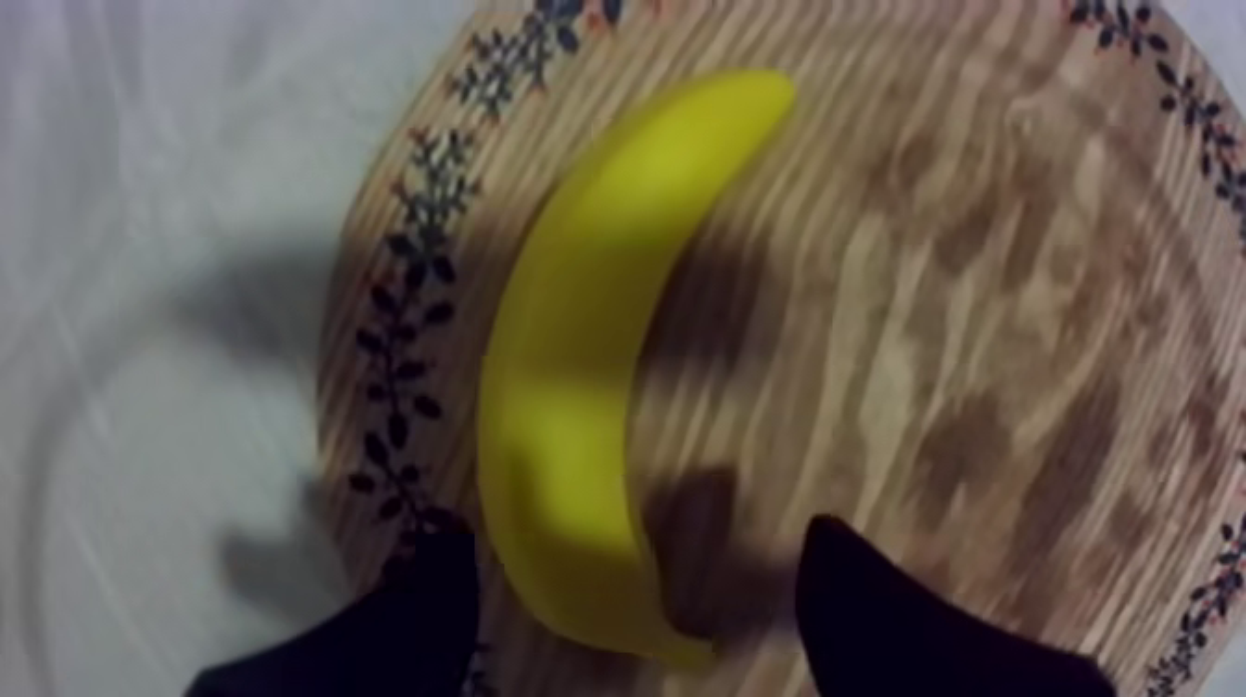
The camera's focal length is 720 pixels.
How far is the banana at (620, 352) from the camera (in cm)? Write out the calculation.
True size: about 14.1 cm
Opposite edges: (578, 641), (658, 98)
Apparent size = sqrt((658 - 578)^2 + (641 - 98)^2) = 549 px
Depth = focal length * true size / apparent size = 720 * 14.1 / 549 = 18.5 cm
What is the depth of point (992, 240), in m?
0.184
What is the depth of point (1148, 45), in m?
0.171
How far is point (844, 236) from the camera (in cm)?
18.5
